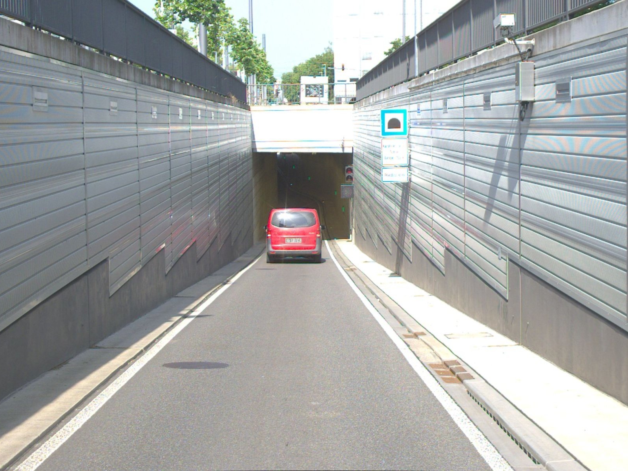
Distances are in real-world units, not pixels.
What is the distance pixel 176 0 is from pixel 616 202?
99.7 ft

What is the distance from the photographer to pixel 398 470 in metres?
8.26

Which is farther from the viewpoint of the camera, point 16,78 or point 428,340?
point 428,340

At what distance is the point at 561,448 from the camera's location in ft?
28.6

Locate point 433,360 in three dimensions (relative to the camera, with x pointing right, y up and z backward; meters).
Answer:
(1.29, -1.34, -14.54)

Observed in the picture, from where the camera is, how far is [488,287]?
18.9 m

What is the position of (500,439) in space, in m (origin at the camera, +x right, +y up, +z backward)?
(1.30, -1.41, -9.39)

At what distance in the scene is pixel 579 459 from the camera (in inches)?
328

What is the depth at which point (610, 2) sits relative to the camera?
469 inches

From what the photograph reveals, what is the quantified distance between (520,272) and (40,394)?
6.75 m

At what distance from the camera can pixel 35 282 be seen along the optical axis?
11670 millimetres

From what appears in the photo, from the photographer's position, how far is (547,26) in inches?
590

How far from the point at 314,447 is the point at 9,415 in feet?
8.58

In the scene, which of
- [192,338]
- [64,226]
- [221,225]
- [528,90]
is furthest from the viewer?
[221,225]

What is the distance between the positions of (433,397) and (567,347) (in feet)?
7.23

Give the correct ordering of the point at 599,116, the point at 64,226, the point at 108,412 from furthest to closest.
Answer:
the point at 64,226, the point at 599,116, the point at 108,412

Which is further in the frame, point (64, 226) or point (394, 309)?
point (394, 309)

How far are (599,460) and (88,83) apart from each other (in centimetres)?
807

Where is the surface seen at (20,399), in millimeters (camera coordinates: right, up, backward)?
(-2399, -1335, -10998)

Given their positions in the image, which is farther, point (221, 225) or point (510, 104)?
point (221, 225)

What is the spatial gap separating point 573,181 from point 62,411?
5.21 meters

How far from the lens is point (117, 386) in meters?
12.2

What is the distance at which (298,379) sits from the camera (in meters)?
12.8
